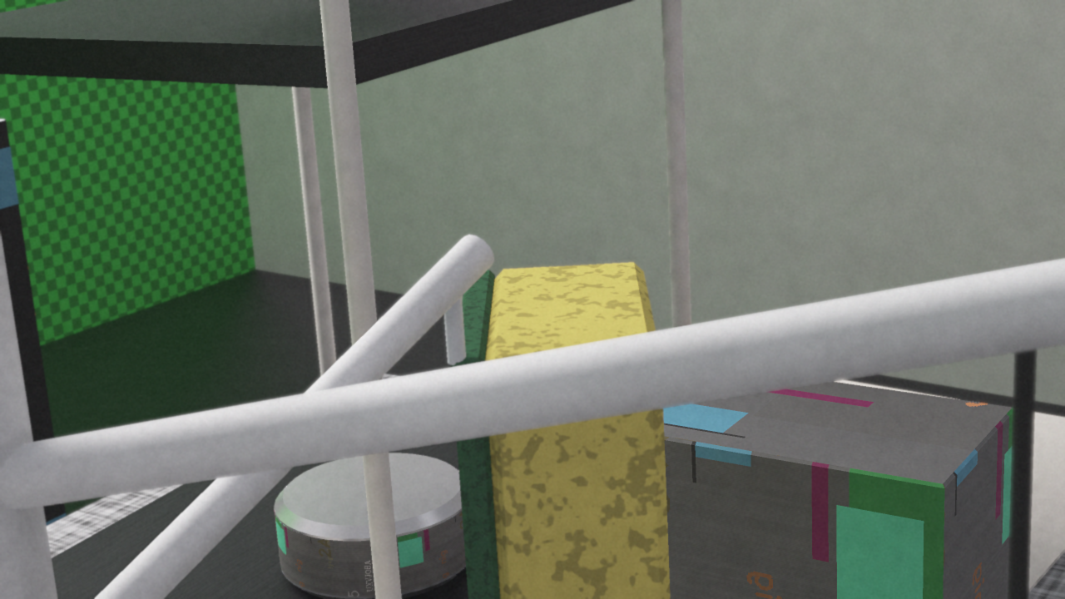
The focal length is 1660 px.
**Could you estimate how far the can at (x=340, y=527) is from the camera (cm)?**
roughly 67.7 cm

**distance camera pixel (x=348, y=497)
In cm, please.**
roughly 70.5 cm

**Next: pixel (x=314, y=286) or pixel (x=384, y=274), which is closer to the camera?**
pixel (x=314, y=286)

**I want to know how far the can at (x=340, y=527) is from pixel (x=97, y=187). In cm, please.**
roughly 337.1 cm

